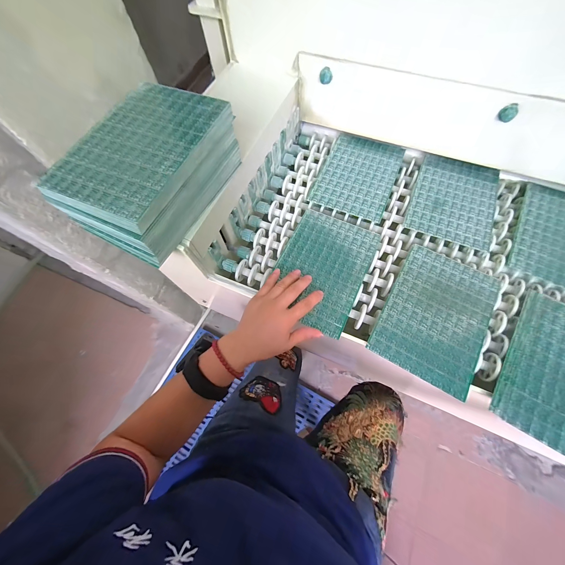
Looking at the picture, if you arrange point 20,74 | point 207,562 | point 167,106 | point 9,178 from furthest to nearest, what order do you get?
point 9,178
point 20,74
point 167,106
point 207,562

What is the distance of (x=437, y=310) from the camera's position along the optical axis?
371mm

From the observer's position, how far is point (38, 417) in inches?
52.62

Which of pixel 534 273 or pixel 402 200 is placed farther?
pixel 402 200

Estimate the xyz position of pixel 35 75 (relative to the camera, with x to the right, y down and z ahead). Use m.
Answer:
(-0.411, -0.345, 0.410)

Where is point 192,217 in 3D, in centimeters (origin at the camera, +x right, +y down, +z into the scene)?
(-12.1, -8.8, 33.3)

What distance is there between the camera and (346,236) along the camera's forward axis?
0.43 m

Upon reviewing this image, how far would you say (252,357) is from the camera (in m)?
0.34

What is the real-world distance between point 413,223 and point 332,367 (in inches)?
37.10

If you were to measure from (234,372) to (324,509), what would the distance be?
220 millimetres

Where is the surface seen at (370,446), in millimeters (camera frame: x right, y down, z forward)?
(184, 344, 516)

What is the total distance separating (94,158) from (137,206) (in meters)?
0.10

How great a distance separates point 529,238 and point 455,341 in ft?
0.79

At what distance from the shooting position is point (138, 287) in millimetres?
827

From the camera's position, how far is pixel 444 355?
347mm

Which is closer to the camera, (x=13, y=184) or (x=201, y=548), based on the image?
(x=201, y=548)

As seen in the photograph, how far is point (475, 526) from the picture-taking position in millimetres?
1027

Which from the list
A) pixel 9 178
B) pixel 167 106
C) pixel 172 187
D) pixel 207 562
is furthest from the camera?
pixel 9 178

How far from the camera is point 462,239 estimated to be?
0.42m

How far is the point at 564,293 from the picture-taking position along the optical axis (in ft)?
1.27

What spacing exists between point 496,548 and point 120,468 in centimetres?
156.6

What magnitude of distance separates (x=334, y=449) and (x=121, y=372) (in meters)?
1.36

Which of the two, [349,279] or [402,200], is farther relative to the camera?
[402,200]
